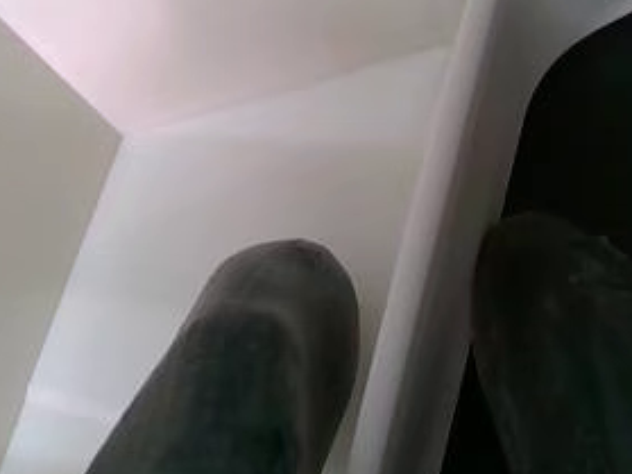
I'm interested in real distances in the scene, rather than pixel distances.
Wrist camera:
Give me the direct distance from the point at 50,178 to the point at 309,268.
70 millimeters

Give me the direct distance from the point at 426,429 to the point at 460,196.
24 millimeters

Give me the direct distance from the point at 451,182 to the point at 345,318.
17 millimeters

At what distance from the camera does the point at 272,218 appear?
138 millimeters

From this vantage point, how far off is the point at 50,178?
144 millimeters

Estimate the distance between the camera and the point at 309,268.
88 millimeters

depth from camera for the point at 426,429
93 millimeters

